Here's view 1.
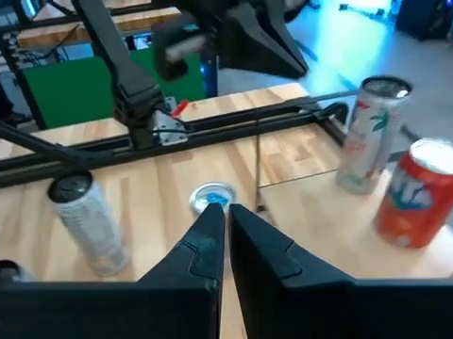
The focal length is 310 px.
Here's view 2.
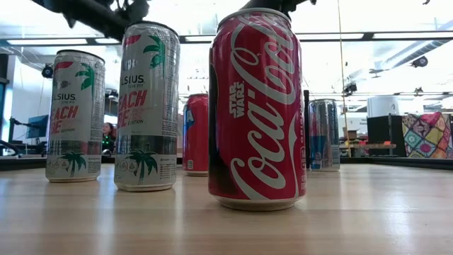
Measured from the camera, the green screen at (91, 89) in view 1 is 145.6 cm away.
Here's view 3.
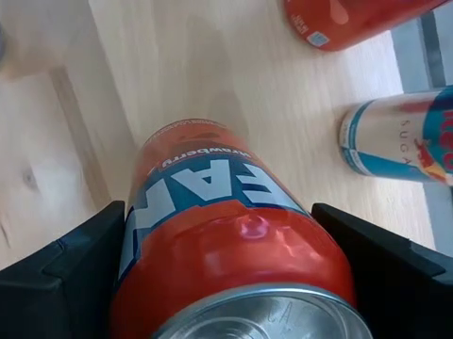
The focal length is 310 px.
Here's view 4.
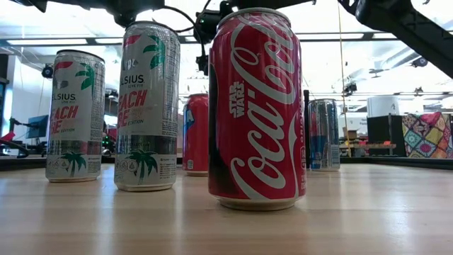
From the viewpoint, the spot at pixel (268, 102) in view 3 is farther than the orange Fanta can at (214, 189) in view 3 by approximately 12.4 cm.
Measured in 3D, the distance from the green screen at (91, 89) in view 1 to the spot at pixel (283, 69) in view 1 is 142.2 cm.
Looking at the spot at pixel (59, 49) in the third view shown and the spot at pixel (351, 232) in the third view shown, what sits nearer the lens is the spot at pixel (351, 232) in the third view shown.
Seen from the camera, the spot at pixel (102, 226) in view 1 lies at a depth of 36.4 cm.
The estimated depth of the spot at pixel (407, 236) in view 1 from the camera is 36.8 cm.
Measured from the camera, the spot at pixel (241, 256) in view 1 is 8.6 cm away.
